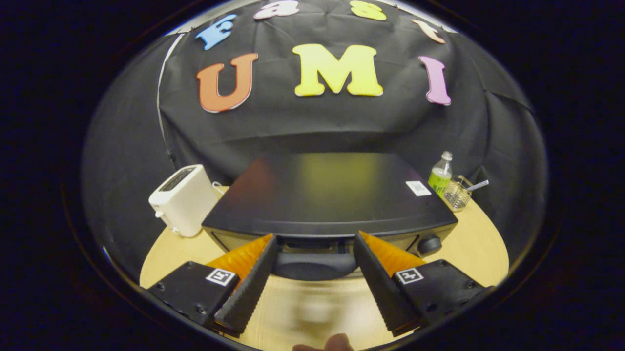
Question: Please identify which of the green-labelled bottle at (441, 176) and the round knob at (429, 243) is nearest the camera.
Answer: round knob

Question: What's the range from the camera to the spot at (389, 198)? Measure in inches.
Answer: 7.9

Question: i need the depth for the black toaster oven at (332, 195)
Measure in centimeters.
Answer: 21.5

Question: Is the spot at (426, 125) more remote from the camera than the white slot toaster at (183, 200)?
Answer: yes

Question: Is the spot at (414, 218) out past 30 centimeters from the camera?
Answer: no

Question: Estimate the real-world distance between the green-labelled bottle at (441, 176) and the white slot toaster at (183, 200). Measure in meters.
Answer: 0.674

